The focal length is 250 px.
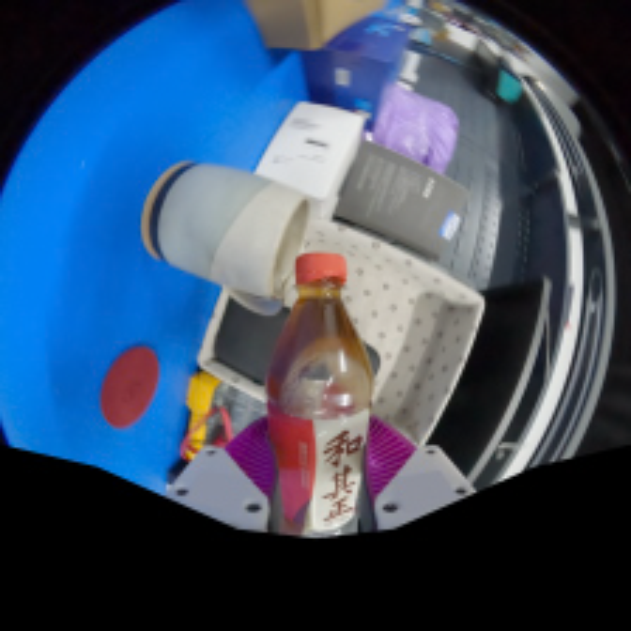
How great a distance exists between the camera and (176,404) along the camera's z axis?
28.6cm

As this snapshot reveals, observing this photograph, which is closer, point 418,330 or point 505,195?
point 418,330

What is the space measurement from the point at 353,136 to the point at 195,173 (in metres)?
0.21

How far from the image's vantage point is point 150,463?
23.2 cm

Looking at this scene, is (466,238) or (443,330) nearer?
(443,330)

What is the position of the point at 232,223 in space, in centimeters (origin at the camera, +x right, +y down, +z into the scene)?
(-4.5, -4.8, 11.9)

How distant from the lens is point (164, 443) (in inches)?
10.70

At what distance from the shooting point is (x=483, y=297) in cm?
45.4

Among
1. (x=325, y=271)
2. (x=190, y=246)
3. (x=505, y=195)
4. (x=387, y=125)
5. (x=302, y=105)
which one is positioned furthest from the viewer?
(x=505, y=195)

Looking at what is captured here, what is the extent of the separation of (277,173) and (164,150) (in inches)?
6.20

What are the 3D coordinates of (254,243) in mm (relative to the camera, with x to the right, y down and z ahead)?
(-32, -36, 121)

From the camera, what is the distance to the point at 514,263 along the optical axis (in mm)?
543

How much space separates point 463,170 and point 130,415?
0.92 meters

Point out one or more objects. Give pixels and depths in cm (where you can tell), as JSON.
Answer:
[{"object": "red disc", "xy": [128, 390], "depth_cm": 16.5}, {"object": "white cup", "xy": [235, 223], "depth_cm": 11.9}, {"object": "white mesh basket", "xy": [418, 305]}, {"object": "clear bottle", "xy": [319, 381]}, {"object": "white box", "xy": [305, 142], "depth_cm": 24.3}, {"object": "purple lid", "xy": [418, 122], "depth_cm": 30.6}]

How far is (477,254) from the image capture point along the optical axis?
554mm

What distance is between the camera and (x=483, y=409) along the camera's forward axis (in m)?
0.32

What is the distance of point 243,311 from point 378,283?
0.685ft

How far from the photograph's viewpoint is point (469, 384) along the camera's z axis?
0.40m
